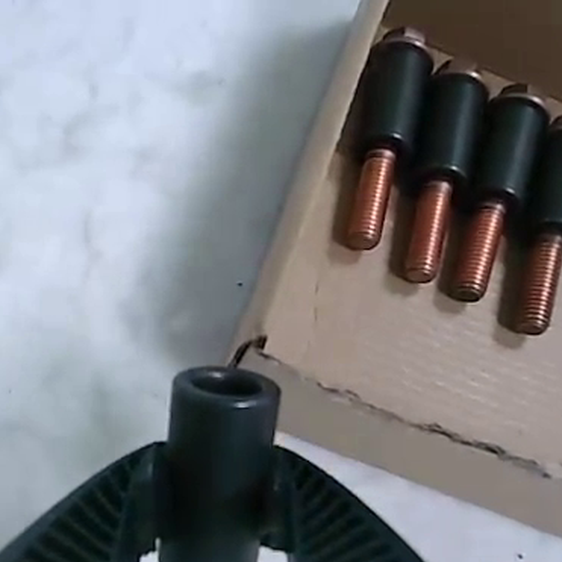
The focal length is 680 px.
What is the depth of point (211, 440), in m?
0.119
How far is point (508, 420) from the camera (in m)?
0.194
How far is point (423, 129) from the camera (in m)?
0.210
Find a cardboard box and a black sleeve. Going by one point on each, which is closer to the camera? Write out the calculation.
Cardboard box: pixel (433, 438), depth ≈ 14.6 cm
Black sleeve: pixel (211, 530), depth ≈ 12.3 cm
Depths: 12.3 < 14.6
Closer: black sleeve
